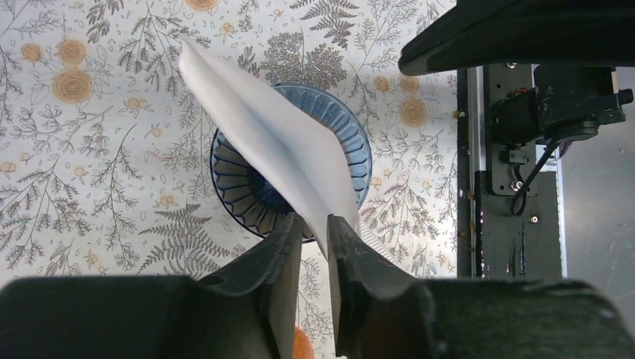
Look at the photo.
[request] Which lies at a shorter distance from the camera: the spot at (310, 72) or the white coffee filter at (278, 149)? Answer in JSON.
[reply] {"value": "white coffee filter at (278, 149)"}
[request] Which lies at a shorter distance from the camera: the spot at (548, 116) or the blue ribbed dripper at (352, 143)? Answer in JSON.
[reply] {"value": "blue ribbed dripper at (352, 143)"}
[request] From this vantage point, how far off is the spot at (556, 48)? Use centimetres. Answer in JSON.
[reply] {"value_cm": 9.1}
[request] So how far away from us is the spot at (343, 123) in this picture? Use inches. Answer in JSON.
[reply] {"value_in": 7.8}
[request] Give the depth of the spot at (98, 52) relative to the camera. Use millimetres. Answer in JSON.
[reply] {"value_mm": 365}
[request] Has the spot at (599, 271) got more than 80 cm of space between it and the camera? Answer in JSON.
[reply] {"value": false}
